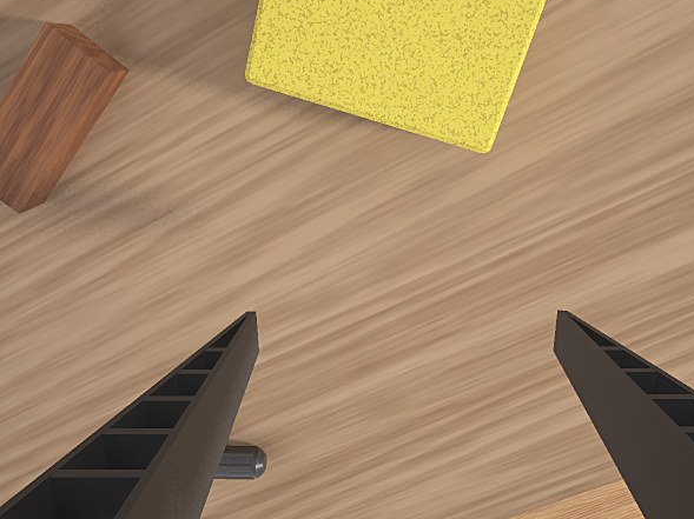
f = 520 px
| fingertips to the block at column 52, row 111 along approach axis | 62 millimetres |
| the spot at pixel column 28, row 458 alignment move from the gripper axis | left: 205 millimetres / down: 126 millimetres |
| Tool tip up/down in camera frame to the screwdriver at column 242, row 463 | down |
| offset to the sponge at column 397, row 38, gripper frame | left: 2 millimetres / up: 92 millimetres / forward: 37 millimetres |
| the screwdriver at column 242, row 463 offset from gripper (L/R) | left: 80 millimetres |
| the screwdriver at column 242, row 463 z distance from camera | 274 millimetres |
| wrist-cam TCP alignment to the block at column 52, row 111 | left: 140 millimetres / up: 66 millimetres |
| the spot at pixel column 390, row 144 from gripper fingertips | 92 millimetres |
